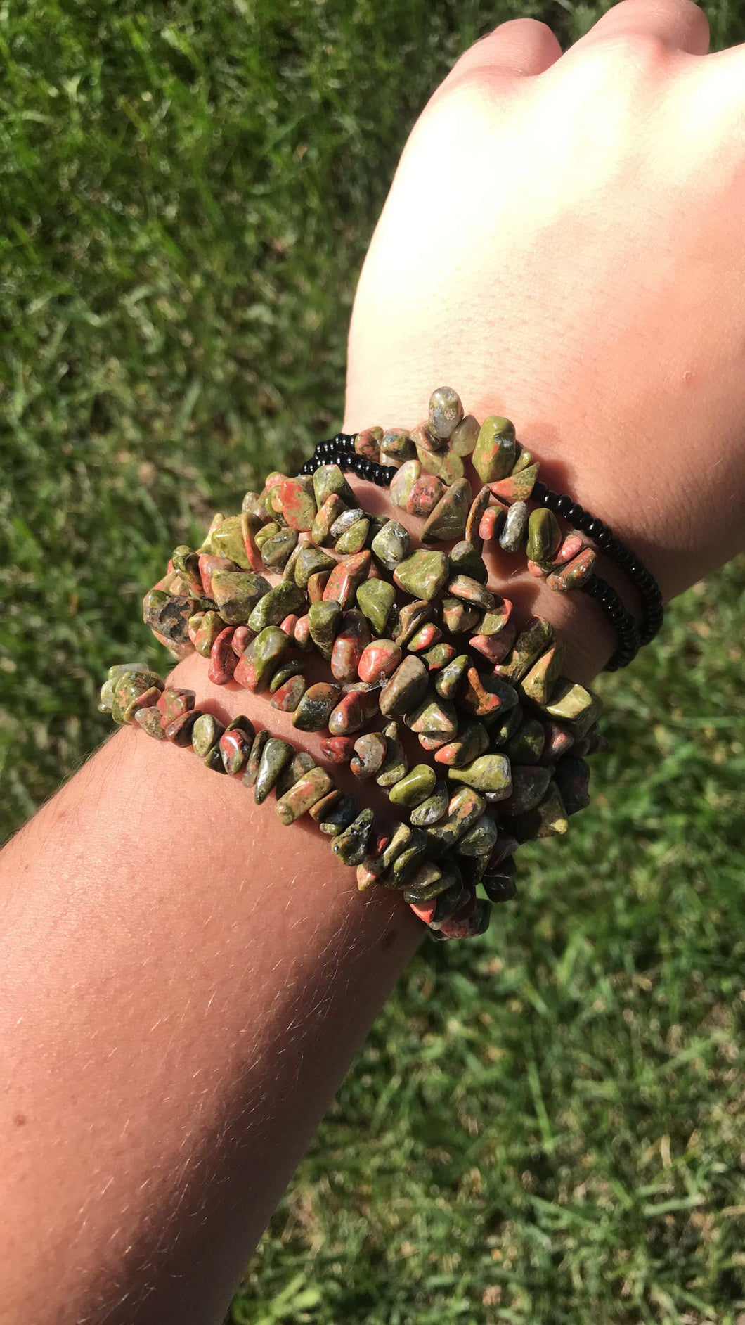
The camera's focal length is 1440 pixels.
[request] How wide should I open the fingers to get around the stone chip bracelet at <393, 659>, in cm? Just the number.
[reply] 7.5
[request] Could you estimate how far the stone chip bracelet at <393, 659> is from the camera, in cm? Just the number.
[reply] 22.1
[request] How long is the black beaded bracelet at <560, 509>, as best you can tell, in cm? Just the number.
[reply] 6.2
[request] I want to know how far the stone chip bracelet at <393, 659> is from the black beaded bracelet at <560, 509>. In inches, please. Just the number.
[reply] 1.5
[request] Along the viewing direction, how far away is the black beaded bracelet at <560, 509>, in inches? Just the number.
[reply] 9.1
